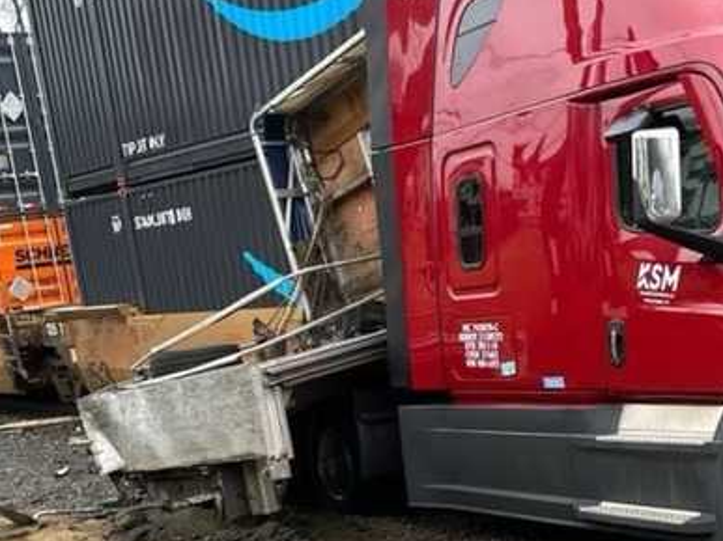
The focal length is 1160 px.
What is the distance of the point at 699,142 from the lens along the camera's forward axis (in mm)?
4938

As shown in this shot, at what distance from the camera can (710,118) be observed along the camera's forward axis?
4858 mm

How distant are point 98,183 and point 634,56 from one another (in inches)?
324

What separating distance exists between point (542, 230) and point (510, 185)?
0.32 meters

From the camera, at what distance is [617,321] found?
5.30 m

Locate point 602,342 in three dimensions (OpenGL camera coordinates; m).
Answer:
(1.12, -0.34, -5.39)

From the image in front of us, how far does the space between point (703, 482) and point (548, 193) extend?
5.11 feet

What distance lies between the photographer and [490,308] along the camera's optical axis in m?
5.99

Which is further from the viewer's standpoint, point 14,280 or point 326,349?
point 14,280

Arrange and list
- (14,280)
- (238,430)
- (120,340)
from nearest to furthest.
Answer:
(238,430) < (120,340) < (14,280)

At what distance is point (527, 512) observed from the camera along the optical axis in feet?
19.0

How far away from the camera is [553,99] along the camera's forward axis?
5554mm

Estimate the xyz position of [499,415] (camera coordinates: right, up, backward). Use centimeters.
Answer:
(72, -75, -600)

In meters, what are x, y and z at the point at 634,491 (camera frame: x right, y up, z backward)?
(1.23, -1.00, -5.20)

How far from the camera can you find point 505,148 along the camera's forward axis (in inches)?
230

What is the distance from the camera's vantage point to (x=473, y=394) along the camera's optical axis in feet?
20.4

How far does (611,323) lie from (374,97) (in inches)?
82.5

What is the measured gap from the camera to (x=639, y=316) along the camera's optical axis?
5186 mm

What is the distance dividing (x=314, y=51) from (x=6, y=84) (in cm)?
627

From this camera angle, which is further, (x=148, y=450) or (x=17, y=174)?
(x=17, y=174)

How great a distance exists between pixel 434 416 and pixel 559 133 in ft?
5.90

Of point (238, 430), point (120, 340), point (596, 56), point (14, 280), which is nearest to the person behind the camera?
point (596, 56)

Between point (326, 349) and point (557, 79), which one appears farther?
point (326, 349)
